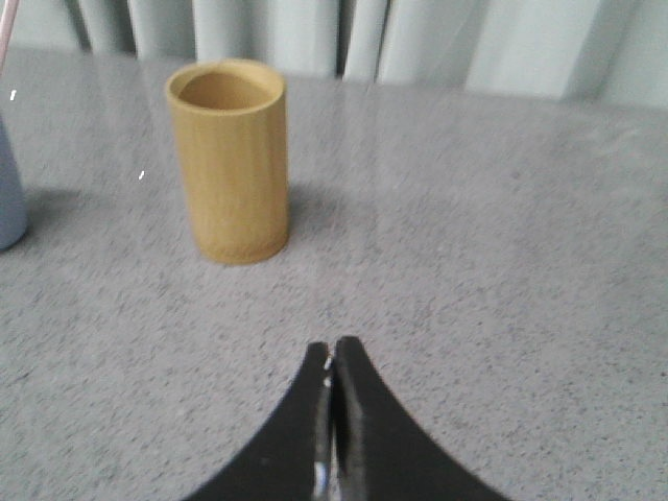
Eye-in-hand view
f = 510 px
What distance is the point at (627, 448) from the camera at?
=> Around 29.9cm
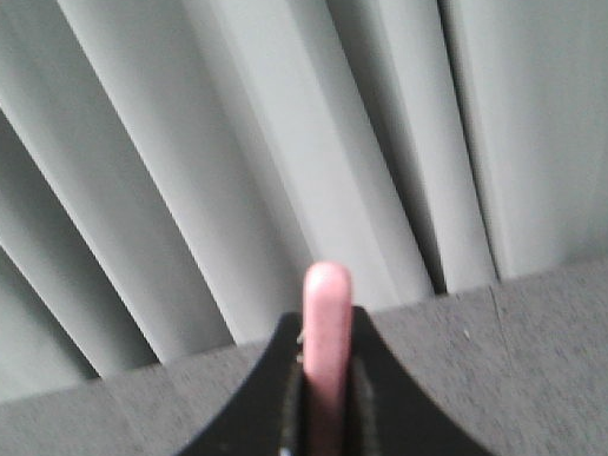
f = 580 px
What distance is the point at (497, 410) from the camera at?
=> Around 36.7cm
